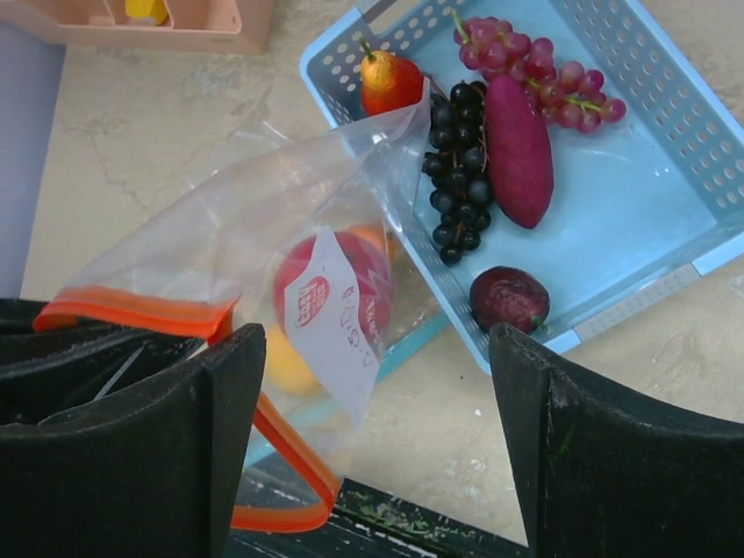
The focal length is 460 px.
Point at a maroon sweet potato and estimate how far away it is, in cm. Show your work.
Location: (520, 156)
Opposite edges: (514, 81), (525, 227)
Apparent span = √((525 - 514)² + (227 - 81)²) = 146 px
Actual span ≈ 10.8 cm
Depth = focal length · actual span / apparent span = 460 · 10.8 / 146 = 34.0 cm
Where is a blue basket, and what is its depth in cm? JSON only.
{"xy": [644, 217], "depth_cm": 35.4}
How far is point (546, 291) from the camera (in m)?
0.37
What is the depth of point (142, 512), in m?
0.07
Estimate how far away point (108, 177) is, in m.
0.53
